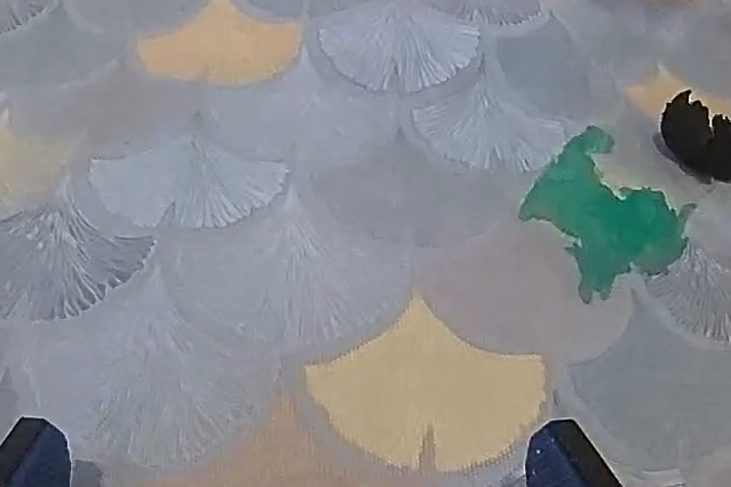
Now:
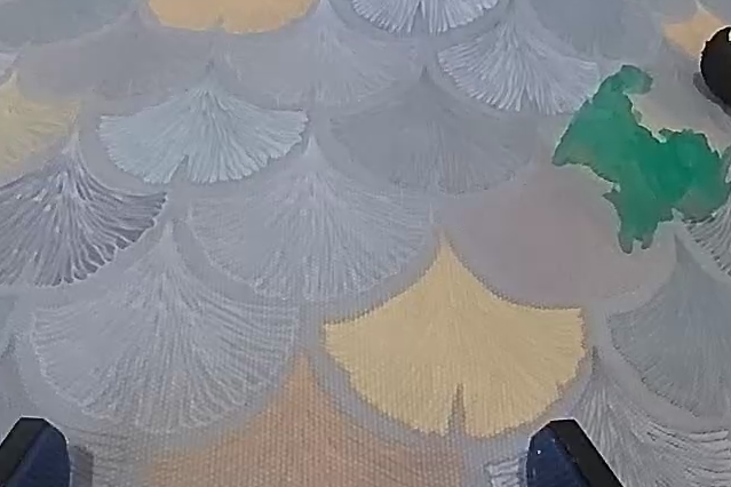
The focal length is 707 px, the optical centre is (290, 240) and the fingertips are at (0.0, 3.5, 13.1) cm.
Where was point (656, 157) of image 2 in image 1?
[616, 215]
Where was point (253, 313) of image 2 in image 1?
[238, 354]
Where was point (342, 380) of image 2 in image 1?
[321, 417]
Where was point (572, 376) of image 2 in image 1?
[534, 418]
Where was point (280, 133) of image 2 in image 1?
[262, 183]
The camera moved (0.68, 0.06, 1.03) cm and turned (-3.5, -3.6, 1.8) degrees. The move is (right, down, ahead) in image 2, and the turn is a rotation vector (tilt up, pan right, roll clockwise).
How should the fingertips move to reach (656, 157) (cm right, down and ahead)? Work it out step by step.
In image 1: (616, 215)
Lens distortion: too large to triangulate
Depth: about 16.8 cm
Right of the camera: about 9.7 cm
Down from the camera: about -2.2 cm
Offset = (right, down, depth) - fingertips = (9.7, -2.2, 16.8) - (0.0, 3.5, 13.1) = (9.7, -5.7, 3.7) cm
If I closed now, would that point be between the fingertips? no
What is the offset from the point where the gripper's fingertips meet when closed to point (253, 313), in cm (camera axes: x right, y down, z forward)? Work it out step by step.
In image 1: (238, 354)
Lens distortion: small
Corrected for the turn = (238, 354) rotated by (3.5, 3.6, -1.8) degrees = (286, 311)
Shift in x = 286 - 253 = 33 px
Pixels from centre = 286 - 290 = -4 px
Depth = (focal length * move right - pixels from centre * move ahead) / shift = (707 * 0.68 - (-4) * 1.03) / 33 = (480.76 - (-4.12)) / 33 = 484.88 / 33 = 14.7 cm
Right of the camera = (x - centre x) * depth / focal length = (253 - 290) * 14.7 / 707 = -0.8 cm
Down from the camera = (y - centre y) * depth / focal length = (313 - 240) * 14.7 / 707 = 1.5 cm
Offset = (right, down, depth) - fingertips = (-0.8, 1.5, 14.7) - (0.0, 3.5, 13.1) = (-0.8, -2.0, 1.6) cm
If I closed now, would that point be between the fingertips? no
